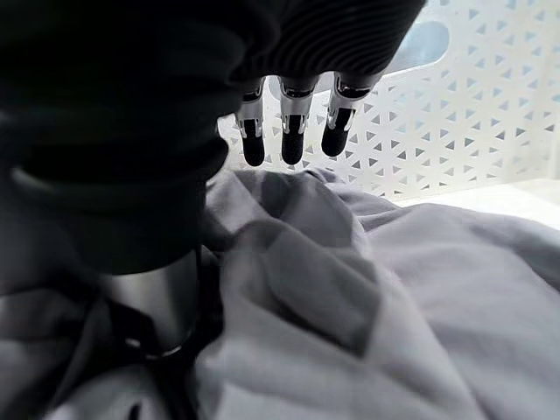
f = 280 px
Ranking the spot at pixel (x=305, y=79) and the spot at pixel (x=430, y=402) by depth, the farther comes out as the spot at pixel (x=305, y=79).
Ranking the spot at pixel (x=141, y=187) and the spot at pixel (x=179, y=334) by depth, the farther comes out as the spot at pixel (x=179, y=334).
Ranking the spot at pixel (x=306, y=72) and the spot at pixel (x=164, y=213) by depth, the farther comes out as the spot at pixel (x=306, y=72).
Measured point to point, the spot at pixel (x=179, y=334) and the spot at pixel (x=305, y=79) are 0.115 meters apart.
Seen from the camera, the spot at pixel (x=522, y=394) lies at a depth of 0.079 meters.
